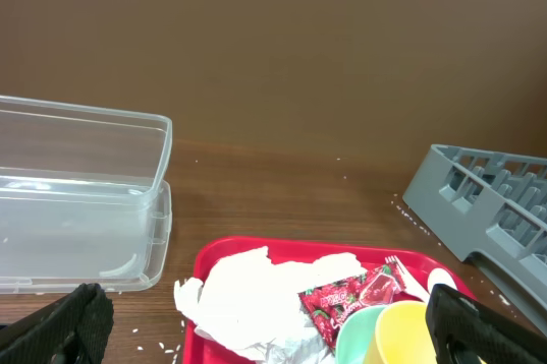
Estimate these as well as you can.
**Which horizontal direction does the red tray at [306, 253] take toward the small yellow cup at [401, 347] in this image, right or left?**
Right

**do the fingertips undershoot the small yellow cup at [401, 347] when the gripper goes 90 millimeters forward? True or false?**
False

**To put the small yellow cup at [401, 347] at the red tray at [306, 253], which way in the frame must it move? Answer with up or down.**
Up

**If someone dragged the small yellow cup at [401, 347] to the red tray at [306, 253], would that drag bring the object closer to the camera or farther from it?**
Farther

